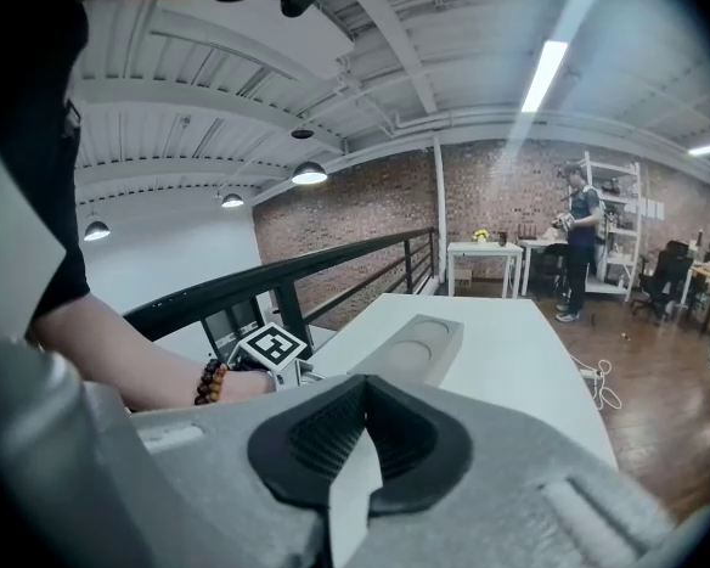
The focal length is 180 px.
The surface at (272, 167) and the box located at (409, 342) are 492 cm apart.
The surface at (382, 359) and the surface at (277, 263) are 43 cm apart.
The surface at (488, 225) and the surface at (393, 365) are 318 cm apart.
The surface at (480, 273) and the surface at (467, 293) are 59 cm apart.
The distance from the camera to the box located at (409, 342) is 34 cm.
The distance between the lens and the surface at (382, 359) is 30 cm.
